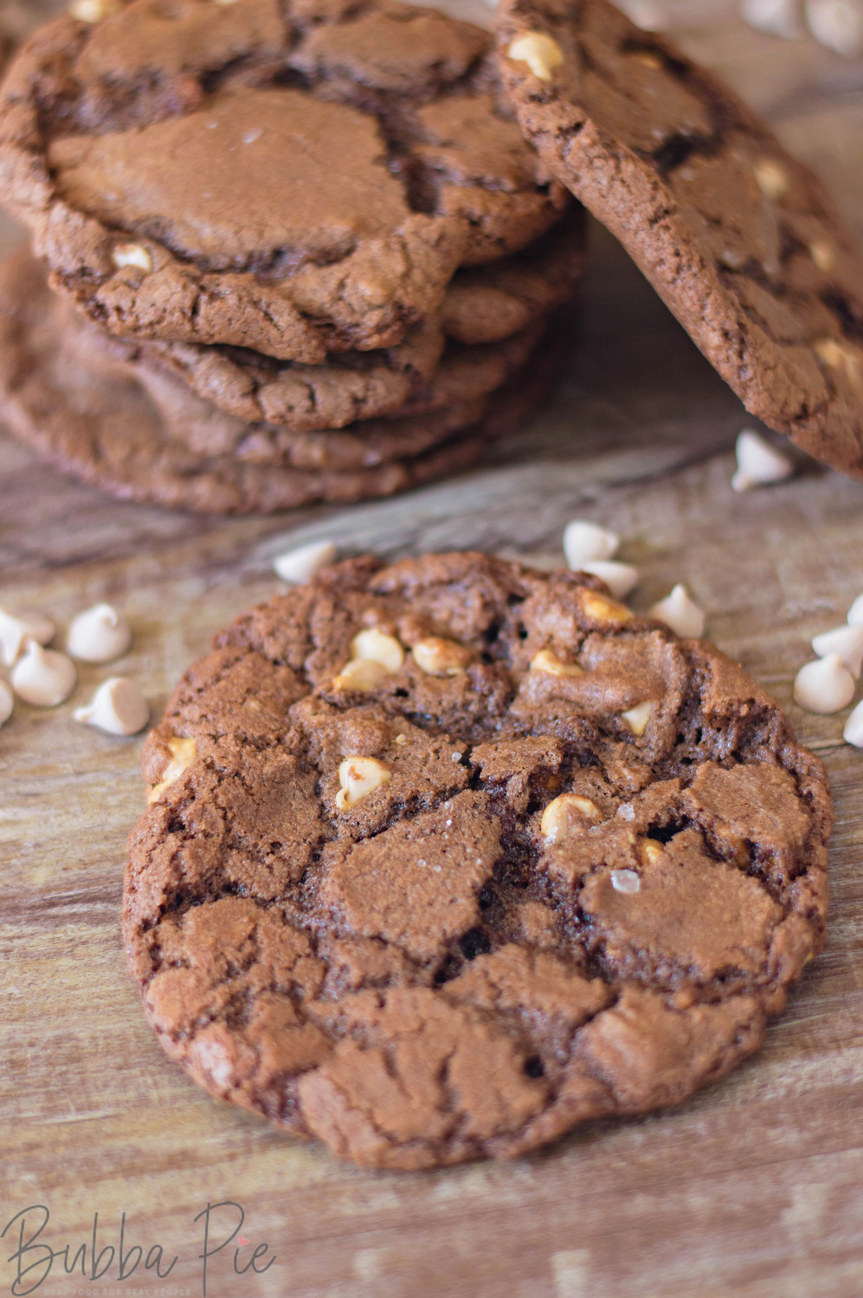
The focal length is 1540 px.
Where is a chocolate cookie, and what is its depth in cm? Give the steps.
Pixel: (466, 861)
Edge pixels: (129, 882), (824, 840)
Size in the image = √((824 - 129)² + (882 - 840)²) = 696 px
Physical size ≈ 9.3 cm
Depth = focal length × physical size / size in the image = 1540 × 9.3 / 696 = 20.6 cm
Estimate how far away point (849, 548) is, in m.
0.26
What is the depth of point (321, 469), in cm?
25.8
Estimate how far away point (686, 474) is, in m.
0.27
